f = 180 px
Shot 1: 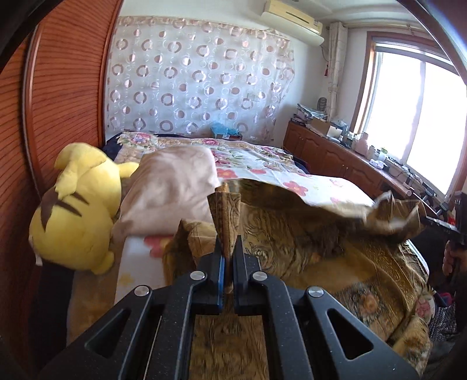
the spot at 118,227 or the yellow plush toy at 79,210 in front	the spot at 118,227
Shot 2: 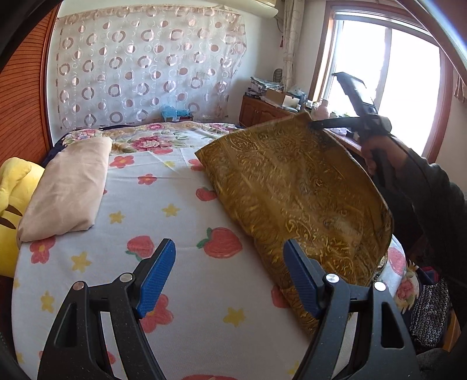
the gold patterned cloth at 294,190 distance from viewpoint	25.6 centimetres
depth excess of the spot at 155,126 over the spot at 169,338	107.8 centimetres
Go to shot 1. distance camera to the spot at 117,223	22.6 centimetres
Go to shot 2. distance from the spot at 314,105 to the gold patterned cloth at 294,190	176.9 centimetres
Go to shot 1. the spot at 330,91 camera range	170.8 centimetres
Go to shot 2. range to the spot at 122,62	119.0 centimetres
